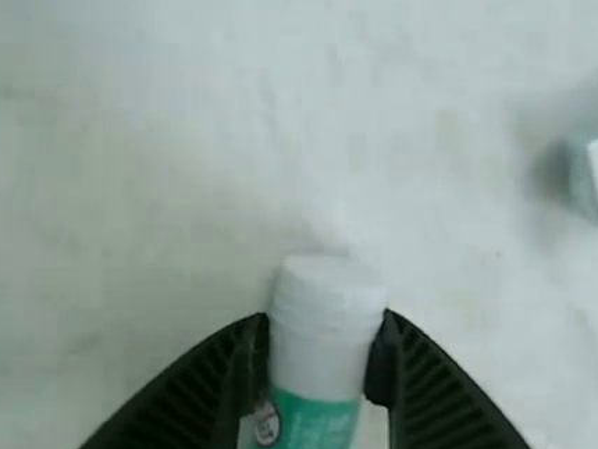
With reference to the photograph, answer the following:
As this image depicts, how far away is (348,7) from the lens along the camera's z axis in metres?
0.131

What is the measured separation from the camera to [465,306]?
135 mm

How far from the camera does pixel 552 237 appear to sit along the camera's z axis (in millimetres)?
129

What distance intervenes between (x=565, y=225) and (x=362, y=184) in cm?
4.4

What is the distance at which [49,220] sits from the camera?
0.158 metres

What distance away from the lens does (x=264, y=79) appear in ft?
0.451

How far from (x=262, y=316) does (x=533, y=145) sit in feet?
0.221

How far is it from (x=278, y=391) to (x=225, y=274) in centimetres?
3.3

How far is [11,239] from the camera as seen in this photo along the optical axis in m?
0.161

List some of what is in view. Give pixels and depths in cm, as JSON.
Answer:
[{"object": "teal glue stick", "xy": [303, 448], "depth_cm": 12.5}]

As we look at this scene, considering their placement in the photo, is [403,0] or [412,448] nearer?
[412,448]

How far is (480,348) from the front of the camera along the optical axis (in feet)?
0.446

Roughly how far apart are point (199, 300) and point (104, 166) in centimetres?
3.9

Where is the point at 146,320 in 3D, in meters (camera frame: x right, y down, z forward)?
(-0.037, 0.023, 0.154)

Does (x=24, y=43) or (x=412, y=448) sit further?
(x=24, y=43)

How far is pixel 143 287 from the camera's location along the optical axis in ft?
0.504

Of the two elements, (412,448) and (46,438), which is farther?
(46,438)

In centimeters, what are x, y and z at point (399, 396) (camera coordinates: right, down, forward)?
(1.8, 3.0, 10.7)
